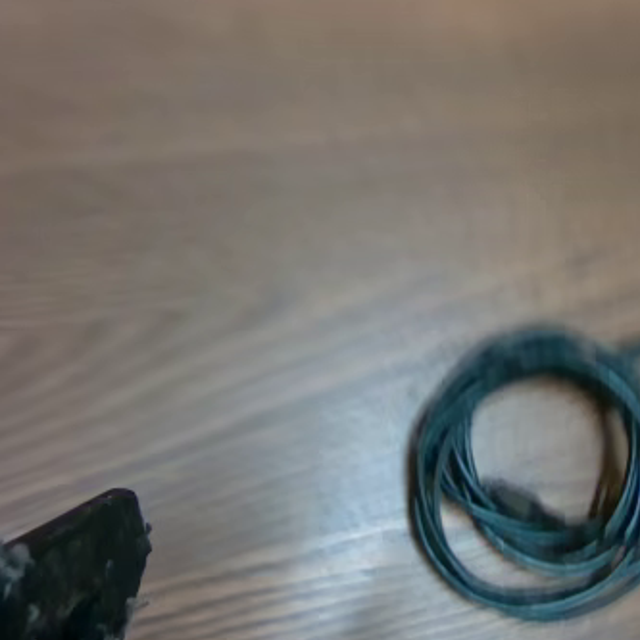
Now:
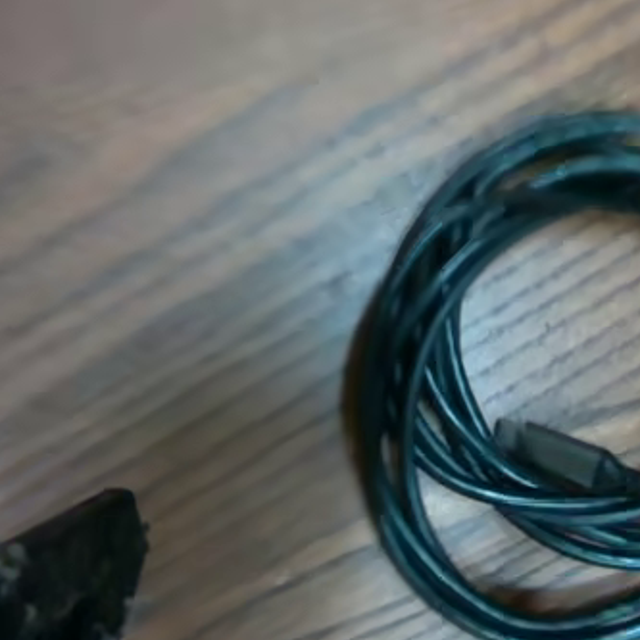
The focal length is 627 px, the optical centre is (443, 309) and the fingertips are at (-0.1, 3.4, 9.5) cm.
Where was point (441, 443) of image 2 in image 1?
[453, 480]
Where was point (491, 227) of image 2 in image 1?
[496, 372]
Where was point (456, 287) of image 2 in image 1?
[472, 400]
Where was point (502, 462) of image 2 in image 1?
[483, 494]
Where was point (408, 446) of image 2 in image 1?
[437, 478]
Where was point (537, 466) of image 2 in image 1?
[501, 503]
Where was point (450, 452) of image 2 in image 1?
[456, 485]
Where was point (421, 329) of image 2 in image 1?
[452, 419]
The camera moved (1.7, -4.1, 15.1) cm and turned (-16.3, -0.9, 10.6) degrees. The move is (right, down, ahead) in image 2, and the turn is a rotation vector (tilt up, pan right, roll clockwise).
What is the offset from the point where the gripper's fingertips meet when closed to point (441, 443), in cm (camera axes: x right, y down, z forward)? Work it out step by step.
In image 1: (453, 480)
Lens distortion: small
With the camera's turn undone = (453, 480) rotated by (16.3, 0.9, -10.6) degrees = (476, 293)
Parallax in y = 293 - 443 = -150 px
Pixels from centre = 293 - 309 = -16 px
Depth = (focal length * move down - pixels from centre * move ahead) / parallax = (627 * (-4.1) - (-16) * 15.1) / (-150) = (-2570.7 - (-241.6)) / (-150) = -2329.1 / (-150) = 15.5 cm
Right of the camera = (x - centre x) * depth / focal length = (441 - 443) * 15.5 / 627 = 0.0 cm
Down from the camera = (y - centre y) * depth / focal length = (443 - 309) * 15.5 / 627 = 3.3 cm
From the fingertips = (right, down, depth) - fingertips = (0.0, 3.3, 15.5) - (-0.1, 3.4, 9.5) = (0.1, -0.1, 6.0) cm
Would closing now pinch that exact spot? no
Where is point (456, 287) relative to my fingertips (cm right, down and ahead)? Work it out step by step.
In image 1: (472, 400)
Lens distortion: small
With the camera's turn undone = (472, 400) rotated by (16.3, 0.9, -10.6) degrees = (482, 214)
Parallax in y = 214 - 287 = -73 px
Pixels from centre = 214 - 309 = -95 px
Depth = (focal length * move down - pixels from centre * move ahead) / parallax = (627 * (-4.1) - (-95) * 15.1) / (-73) = (-2570.7 - (-1434.5)) / (-73) = -1136.2 / (-73) = 15.6 cm
Right of the camera = (x - centre x) * depth / focal length = (456 - 443) * 15.6 / 627 = 0.3 cm
Down from the camera = (y - centre y) * depth / focal length = (287 - 309) * 15.6 / 627 = -0.5 cm
From the fingertips = (right, down, depth) - fingertips = (0.3, -0.5, 15.6) - (-0.1, 3.4, 9.5) = (0.4, -3.9, 6.1) cm
Would closing now pinch that exact spot? no
